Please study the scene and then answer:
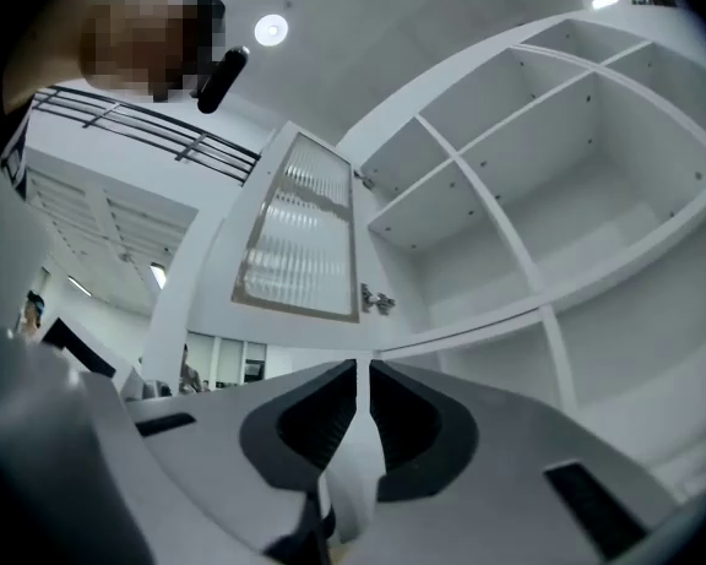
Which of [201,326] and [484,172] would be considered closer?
[201,326]

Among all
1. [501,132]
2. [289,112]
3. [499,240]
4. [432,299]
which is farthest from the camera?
[289,112]

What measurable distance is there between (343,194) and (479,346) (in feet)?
1.747

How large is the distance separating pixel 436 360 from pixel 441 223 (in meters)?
0.376

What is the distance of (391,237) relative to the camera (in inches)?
20.54

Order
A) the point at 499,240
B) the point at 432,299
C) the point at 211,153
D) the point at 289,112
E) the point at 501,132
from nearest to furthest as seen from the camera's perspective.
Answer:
the point at 501,132 → the point at 499,240 → the point at 432,299 → the point at 211,153 → the point at 289,112

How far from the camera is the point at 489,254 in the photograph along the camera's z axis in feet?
1.372

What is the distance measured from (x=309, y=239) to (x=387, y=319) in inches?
9.00

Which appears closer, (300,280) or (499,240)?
(300,280)

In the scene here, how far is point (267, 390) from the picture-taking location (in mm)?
71

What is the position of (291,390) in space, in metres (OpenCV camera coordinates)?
(-0.027, 0.047, 0.074)

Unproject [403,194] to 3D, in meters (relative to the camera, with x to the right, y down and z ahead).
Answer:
(0.117, -0.205, 0.393)

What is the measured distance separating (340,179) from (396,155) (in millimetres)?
253

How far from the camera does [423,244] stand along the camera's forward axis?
557mm

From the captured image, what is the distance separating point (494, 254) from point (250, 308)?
0.546m

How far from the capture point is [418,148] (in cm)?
53.7

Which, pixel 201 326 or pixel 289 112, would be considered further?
pixel 289 112

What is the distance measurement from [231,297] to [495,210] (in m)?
0.387

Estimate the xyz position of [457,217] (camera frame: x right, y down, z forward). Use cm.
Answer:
(28.7, -17.7, 44.6)

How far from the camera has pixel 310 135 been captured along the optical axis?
0.513 metres

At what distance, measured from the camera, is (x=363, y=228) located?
0.466m

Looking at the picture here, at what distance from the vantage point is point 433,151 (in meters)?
0.538

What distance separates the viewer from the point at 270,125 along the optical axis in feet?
8.968
